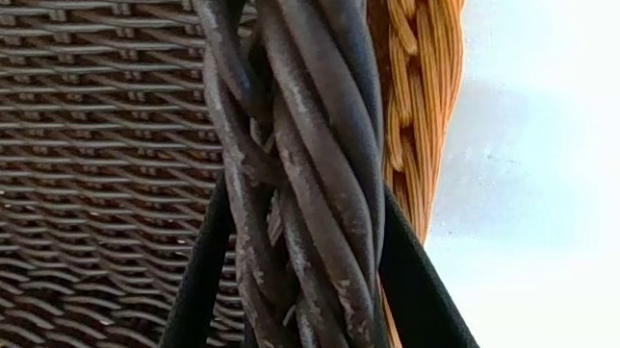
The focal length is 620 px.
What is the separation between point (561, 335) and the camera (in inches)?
11.20

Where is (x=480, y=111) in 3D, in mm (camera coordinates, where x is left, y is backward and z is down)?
(-67, -259, -25)

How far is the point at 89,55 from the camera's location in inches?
9.10

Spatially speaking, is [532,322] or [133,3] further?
[532,322]

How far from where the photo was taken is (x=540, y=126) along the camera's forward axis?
0.254 metres

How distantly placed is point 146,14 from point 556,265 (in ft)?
0.640

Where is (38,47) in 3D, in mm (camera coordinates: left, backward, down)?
(106, -235, -50)

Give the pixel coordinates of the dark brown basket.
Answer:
[293,138]

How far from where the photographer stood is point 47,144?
249mm

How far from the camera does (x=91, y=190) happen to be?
0.252 metres

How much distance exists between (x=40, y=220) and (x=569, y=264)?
0.747 feet

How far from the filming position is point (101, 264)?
263 mm

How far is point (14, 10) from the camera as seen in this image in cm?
23.1

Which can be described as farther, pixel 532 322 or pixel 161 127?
pixel 532 322

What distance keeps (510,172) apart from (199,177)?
126mm

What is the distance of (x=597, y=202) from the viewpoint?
0.258 metres

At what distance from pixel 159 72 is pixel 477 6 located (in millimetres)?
122
